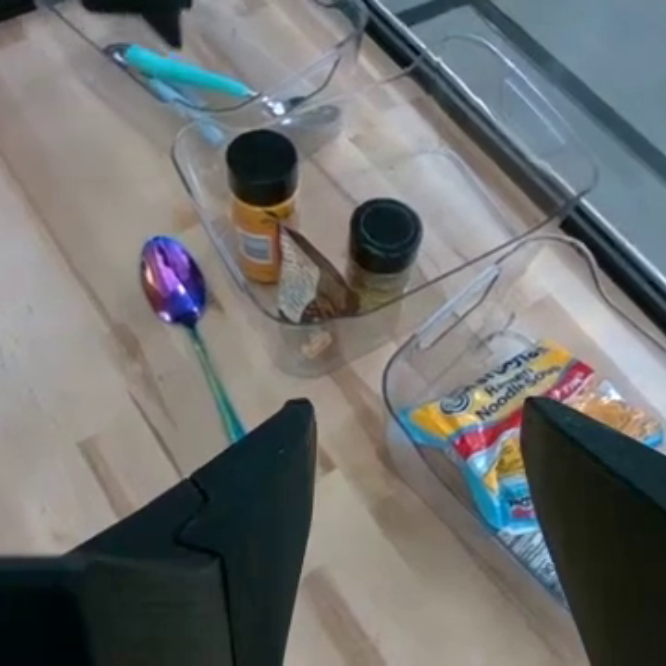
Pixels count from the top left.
lateral offset of the purple spoon at pixel (169,271) from the gripper fingers, in inches? Answer: Left by 6.1 inches.
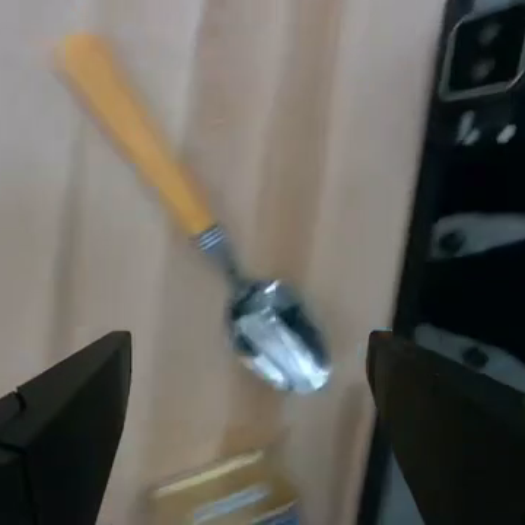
lateral offset of the orange handle at pixel (86,60) from the gripper fingers, in inches? Answer: Left by 2.4 inches.
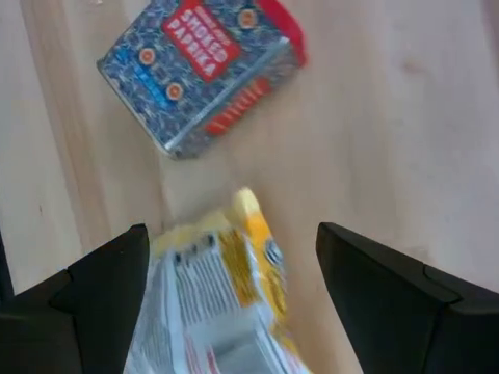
lateral offset of the smoked paprika tin at pixel (205,53) from the gripper fingers, in inches? Answer: Left by 0.5 inches.
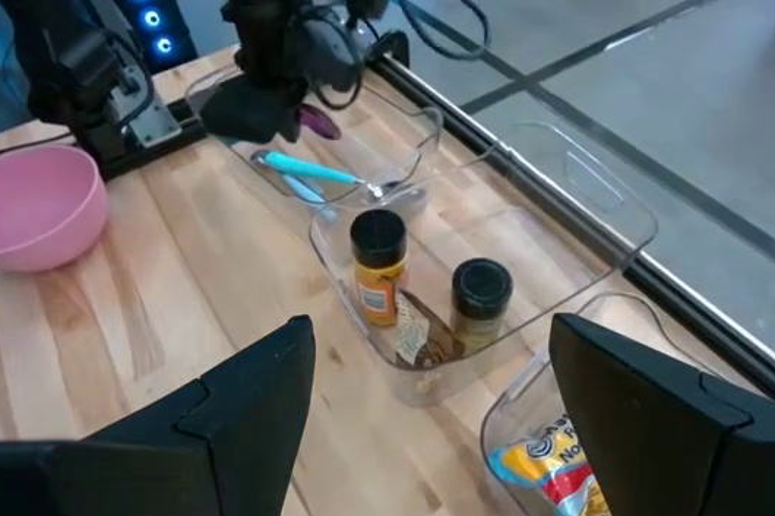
lateral offset of the packet at pixel (543,465) from the gripper fingers, in inches? Answer: Right by 3.4 inches.
